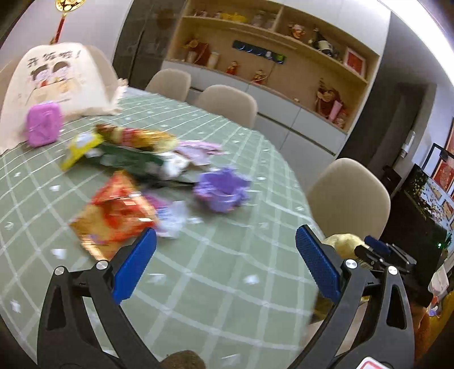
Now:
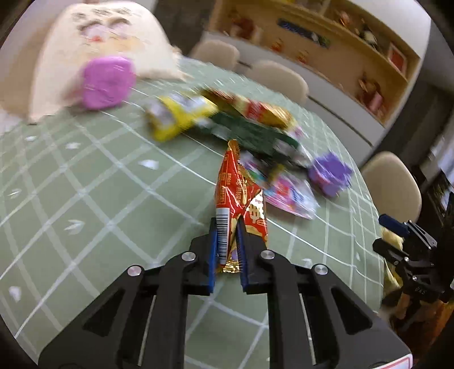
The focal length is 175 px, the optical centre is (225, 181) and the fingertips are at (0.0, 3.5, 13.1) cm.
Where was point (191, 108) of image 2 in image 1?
[83, 143]
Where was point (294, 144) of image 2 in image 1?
[161, 163]
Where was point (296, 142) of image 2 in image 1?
[162, 161]
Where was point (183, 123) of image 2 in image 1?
[77, 155]
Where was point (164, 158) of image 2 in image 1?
[64, 184]
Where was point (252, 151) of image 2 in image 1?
[133, 174]
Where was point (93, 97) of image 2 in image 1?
[34, 136]
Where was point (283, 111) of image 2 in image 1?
[160, 135]
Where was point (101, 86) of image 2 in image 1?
[38, 127]
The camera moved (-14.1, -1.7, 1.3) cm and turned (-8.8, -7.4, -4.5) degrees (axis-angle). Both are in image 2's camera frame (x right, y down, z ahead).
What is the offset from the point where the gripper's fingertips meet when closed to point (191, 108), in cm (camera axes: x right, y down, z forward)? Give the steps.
Match in image 1: (83, 143)
Lens distortion: too large to triangulate
Estimated depth ≈ 18.9 cm
Right of the camera ≈ -4.0 cm
Down from the camera ≈ -8.5 cm
Offset = (right, down, depth) − fingertips = (-4.0, -8.5, 18.9) − (0.0, 3.5, 13.1) = (-4.0, -12.0, 5.8) cm
Between the fingers? no
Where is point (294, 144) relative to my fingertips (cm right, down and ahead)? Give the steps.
Match in image 1: (161, 163)
Lens distortion: too large to triangulate
Estimated depth ≈ 20.8 cm
Right of the camera ≈ 8.9 cm
Down from the camera ≈ -4.8 cm
Offset = (right, down, depth) − fingertips = (8.9, -4.8, 20.8) − (0.0, 3.5, 13.1) = (8.9, -8.3, 7.7) cm
Between the fingers? no
